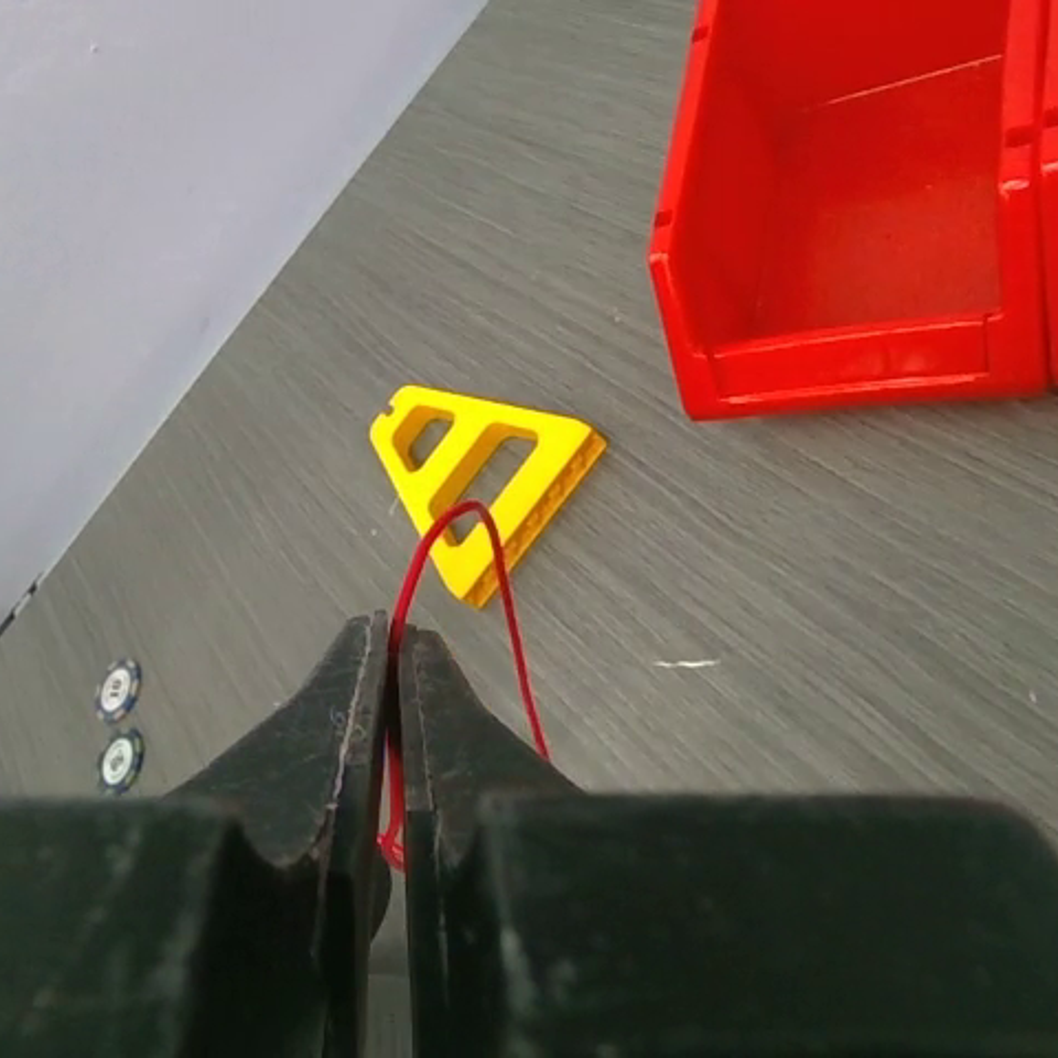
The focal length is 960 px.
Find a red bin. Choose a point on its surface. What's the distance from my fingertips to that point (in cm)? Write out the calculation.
Where the fingertips would meet: at (388, 640), depth: about 14.9 cm
Red bin: at (847, 274), depth: about 38.3 cm
Ahead = object depth - fingertip depth = 38.3 - 14.9 = 23.4 cm
Right of the fingertips: about 18.0 cm
Down from the fingertips: about -12.1 cm
Distance = sqrt(ahead^2 + right^2 + down^2) = sqrt(23.4^2 + 18.0^2 + (-12.1)^2) = 31.9 cm
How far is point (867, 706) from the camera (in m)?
0.317
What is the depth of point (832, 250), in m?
0.391
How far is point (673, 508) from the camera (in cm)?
39.3
